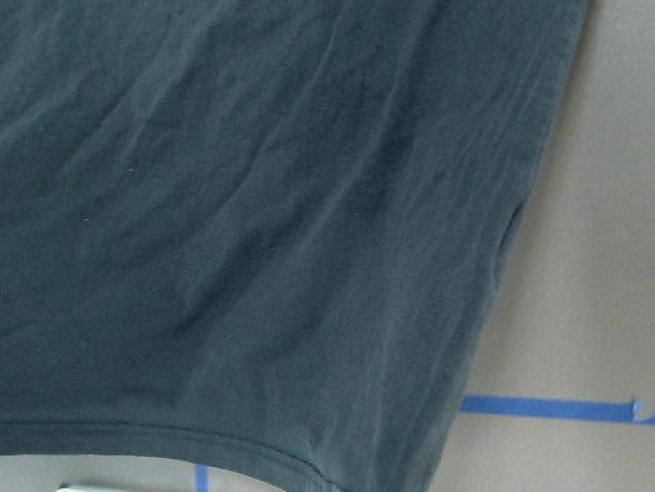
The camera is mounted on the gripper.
Pixel (225, 74) lies at roughly 387 millimeters from the camera.
Comparing how far pixel (477, 383) and pixel (13, 63) are from the camera, the farther is pixel (13, 63).
In camera coordinates, pixel (488, 281) has a depth of 294 millimeters.
From where the picture was taken, pixel (556, 0) is about 316 millimeters away.
The depth of pixel (312, 220) is 344 millimeters.
The depth of pixel (352, 300) is 325 millimeters.
Pixel (556, 0) and pixel (352, 300) are 195 millimeters apart.
